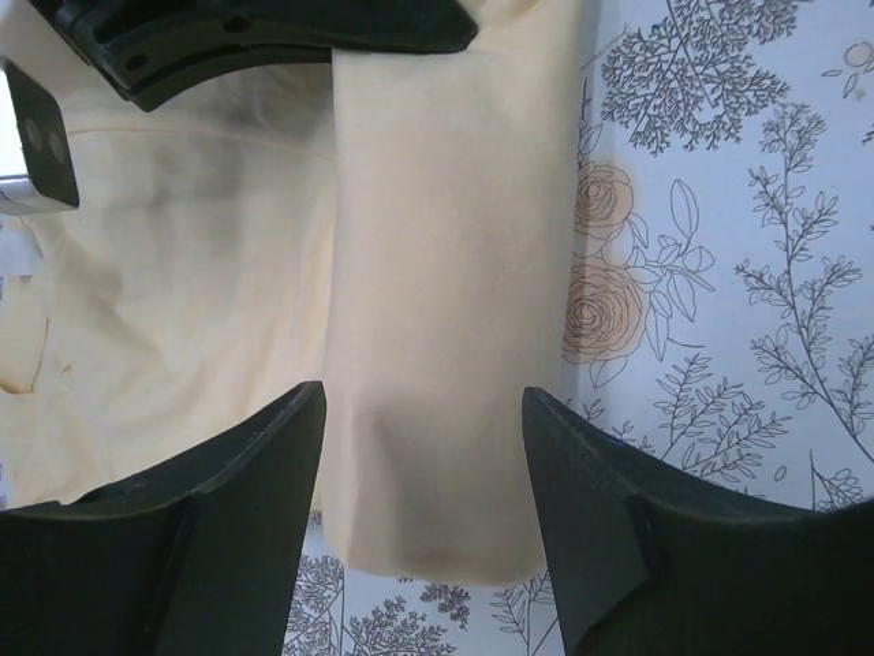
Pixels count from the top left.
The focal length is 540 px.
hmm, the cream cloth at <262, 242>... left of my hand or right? That's left.
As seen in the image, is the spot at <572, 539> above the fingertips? No.
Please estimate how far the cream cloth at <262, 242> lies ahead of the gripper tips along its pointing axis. Still 105mm.
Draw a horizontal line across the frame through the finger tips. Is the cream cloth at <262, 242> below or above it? In the frame, the cream cloth at <262, 242> is above the finger tips.
